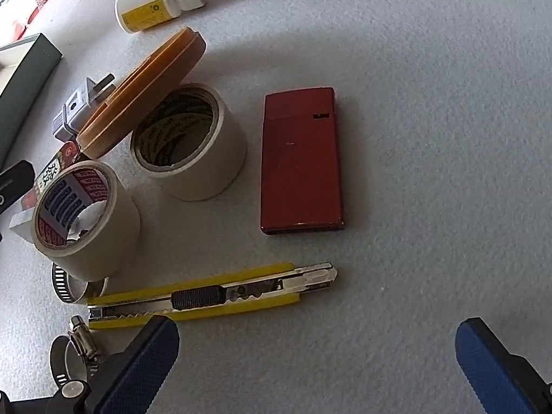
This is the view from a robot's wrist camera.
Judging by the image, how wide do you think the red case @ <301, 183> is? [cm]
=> 3.3 cm.
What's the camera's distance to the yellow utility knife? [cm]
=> 13.1 cm.
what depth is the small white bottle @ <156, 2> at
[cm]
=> 17.2 cm.
